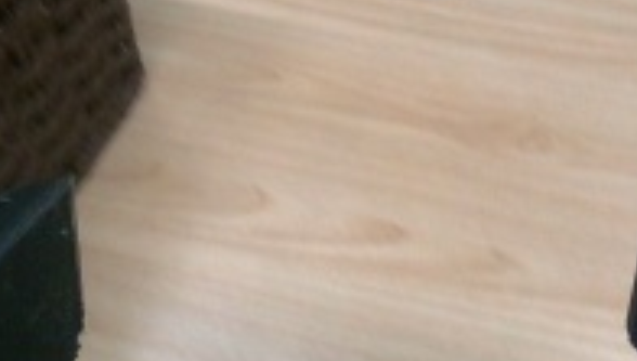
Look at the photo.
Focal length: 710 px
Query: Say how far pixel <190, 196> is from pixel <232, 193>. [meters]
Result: Approximately 0.015 meters.
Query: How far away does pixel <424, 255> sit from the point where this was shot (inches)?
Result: Approximately 9.4 inches.
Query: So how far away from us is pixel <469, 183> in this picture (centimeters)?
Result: Approximately 25.9 centimeters.
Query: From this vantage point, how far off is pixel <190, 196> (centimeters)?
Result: Approximately 25.2 centimeters.
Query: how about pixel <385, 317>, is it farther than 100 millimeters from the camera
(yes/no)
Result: Yes.
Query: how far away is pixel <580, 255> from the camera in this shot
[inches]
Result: Approximately 9.4 inches.
